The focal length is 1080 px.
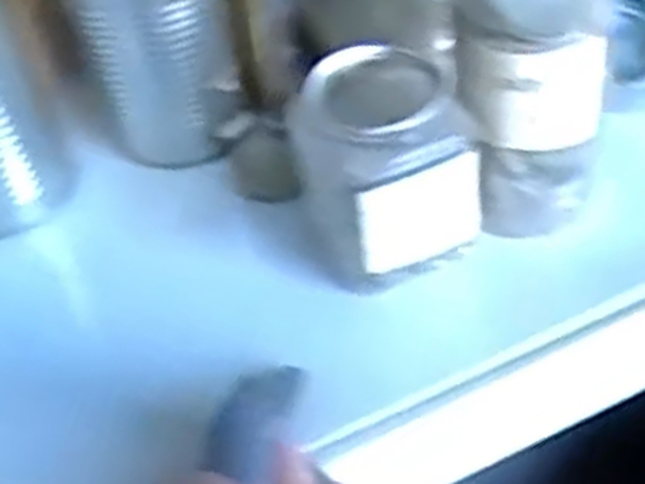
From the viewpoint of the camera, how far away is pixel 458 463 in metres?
0.455

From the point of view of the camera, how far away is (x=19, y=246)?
53.5 cm

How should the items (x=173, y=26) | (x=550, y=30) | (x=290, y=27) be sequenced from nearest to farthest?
(x=550, y=30)
(x=173, y=26)
(x=290, y=27)

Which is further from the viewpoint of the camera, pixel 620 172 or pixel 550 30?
pixel 620 172

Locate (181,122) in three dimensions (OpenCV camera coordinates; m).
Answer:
(-0.068, -0.059, 0.537)

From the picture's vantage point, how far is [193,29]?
0.506 meters

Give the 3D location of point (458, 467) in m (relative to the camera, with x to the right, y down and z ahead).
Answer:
(0.058, 0.096, 0.456)

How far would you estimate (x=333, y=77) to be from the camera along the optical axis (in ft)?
1.430

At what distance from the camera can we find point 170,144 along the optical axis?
54.7cm

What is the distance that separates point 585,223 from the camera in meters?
0.505

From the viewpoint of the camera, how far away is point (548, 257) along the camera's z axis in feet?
1.662

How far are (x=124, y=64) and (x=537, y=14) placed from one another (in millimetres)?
210

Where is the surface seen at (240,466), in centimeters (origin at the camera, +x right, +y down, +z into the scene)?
(-2.8, 7.8, 38.2)

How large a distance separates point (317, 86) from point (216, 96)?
0.110m

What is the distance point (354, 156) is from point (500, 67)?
2.60 inches

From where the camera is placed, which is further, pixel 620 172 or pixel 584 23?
pixel 620 172

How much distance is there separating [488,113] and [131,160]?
0.208m

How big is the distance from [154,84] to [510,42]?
19.4cm

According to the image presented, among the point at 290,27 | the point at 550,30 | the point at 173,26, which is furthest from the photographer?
the point at 290,27

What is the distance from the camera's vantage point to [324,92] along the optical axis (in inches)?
17.16

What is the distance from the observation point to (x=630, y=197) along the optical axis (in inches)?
19.78

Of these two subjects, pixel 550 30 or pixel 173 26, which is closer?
pixel 550 30

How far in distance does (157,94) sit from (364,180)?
14.8 cm
